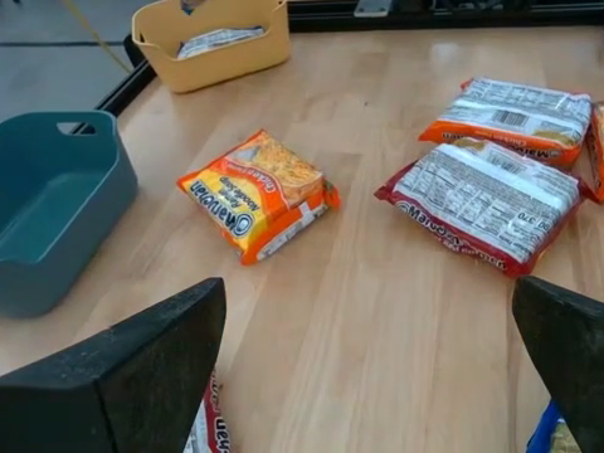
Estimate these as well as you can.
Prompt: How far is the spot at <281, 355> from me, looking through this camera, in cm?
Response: ~29.1 centimetres

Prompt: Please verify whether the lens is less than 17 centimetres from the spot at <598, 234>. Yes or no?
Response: no

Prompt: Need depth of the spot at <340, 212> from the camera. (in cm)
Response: ~37.1 centimetres

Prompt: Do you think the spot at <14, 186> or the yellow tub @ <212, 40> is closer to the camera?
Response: the spot at <14, 186>

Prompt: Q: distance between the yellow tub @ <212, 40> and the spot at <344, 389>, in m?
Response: ~0.515 metres

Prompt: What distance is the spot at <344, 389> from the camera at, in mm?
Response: ~266 millimetres

